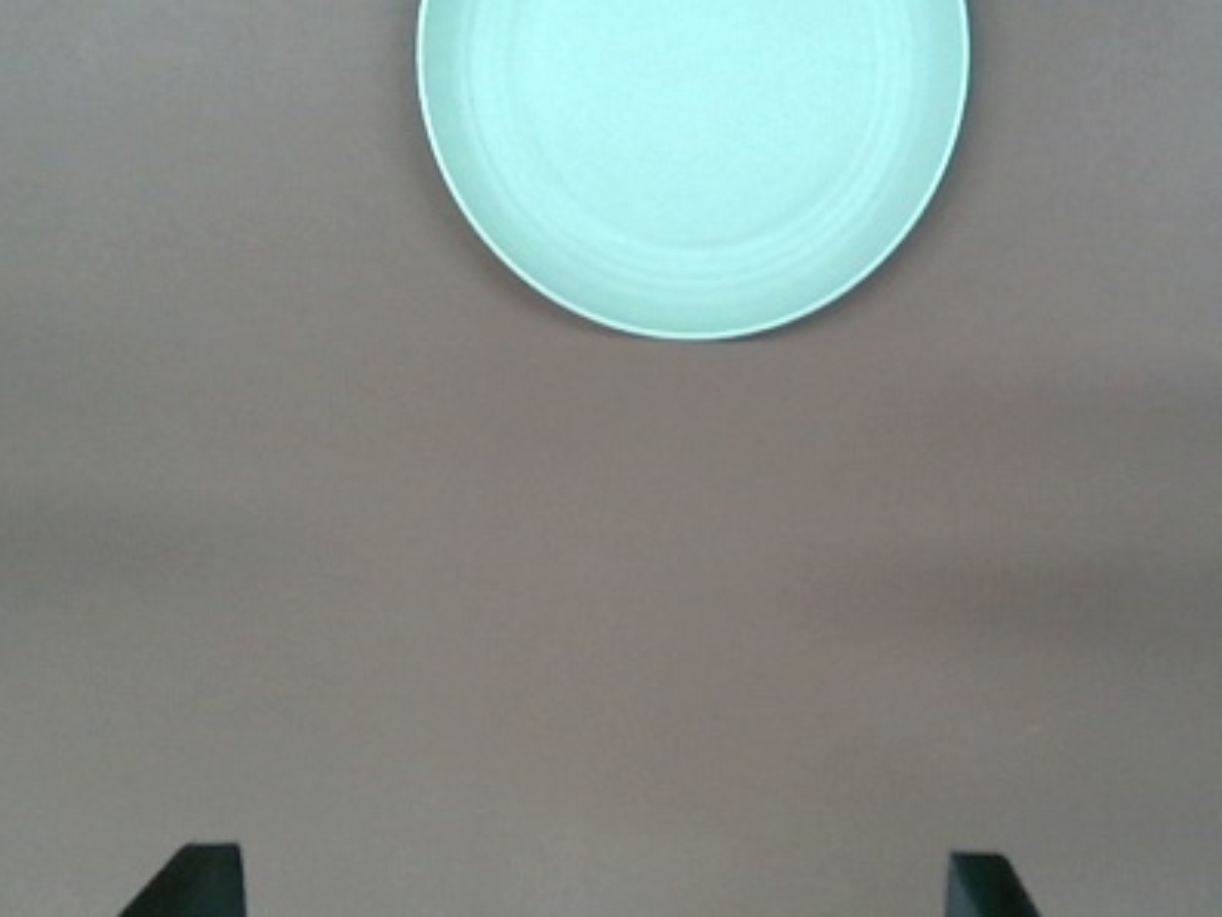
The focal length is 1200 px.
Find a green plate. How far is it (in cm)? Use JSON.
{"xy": [694, 38], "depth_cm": 50.1}
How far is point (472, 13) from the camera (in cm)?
49.3
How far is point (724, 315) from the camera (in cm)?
52.4
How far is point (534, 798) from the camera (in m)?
0.606
